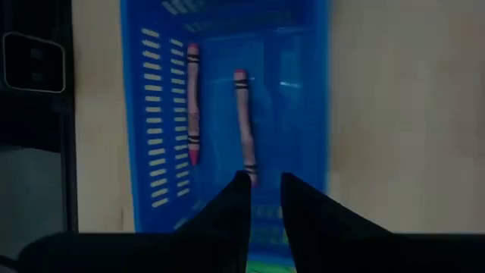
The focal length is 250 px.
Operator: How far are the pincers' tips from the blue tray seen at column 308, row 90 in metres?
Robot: 0.08 m
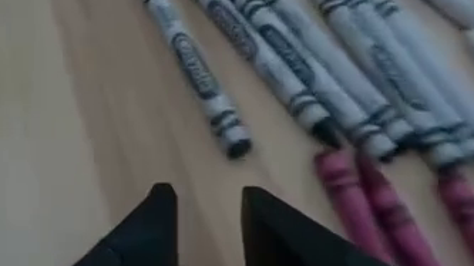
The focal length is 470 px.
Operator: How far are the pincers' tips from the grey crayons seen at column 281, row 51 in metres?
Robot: 0.07 m
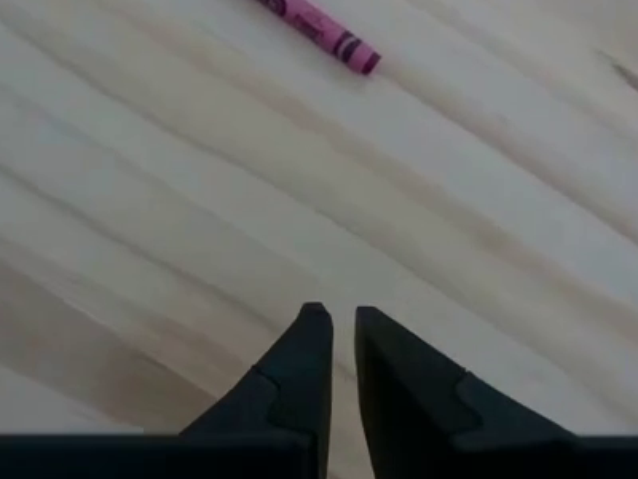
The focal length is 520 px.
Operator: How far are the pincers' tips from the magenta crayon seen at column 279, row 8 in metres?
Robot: 0.11 m
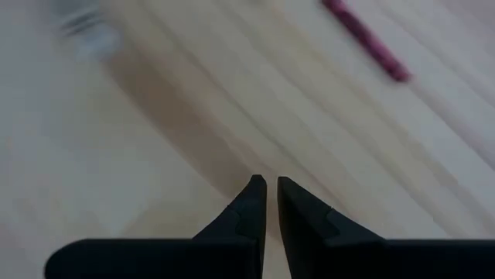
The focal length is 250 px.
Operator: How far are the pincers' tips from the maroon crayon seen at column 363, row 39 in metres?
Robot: 0.12 m
